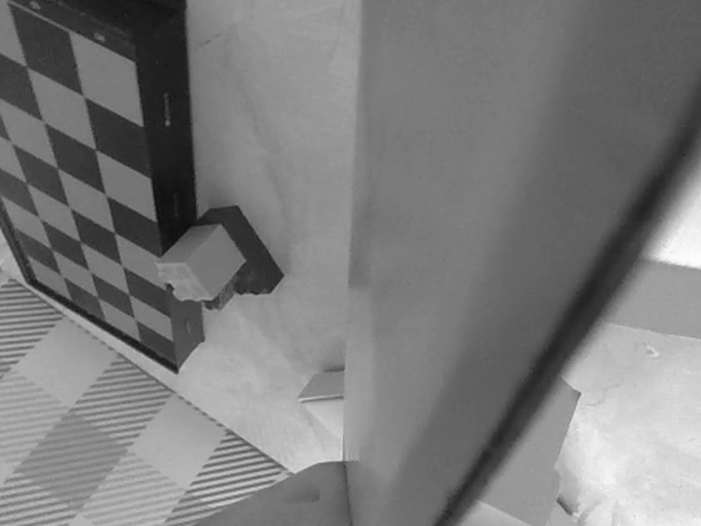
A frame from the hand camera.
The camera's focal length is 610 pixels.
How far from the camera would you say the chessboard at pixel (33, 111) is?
36.3 centimetres
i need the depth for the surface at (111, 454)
72.8 centimetres
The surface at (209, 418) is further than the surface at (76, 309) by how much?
21.7 centimetres
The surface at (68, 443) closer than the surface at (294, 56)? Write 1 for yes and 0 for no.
0
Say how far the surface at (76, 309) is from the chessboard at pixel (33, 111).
25.7 centimetres
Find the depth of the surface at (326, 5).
26.6 centimetres
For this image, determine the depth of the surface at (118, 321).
54.0 centimetres
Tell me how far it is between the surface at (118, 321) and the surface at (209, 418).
29.1 centimetres
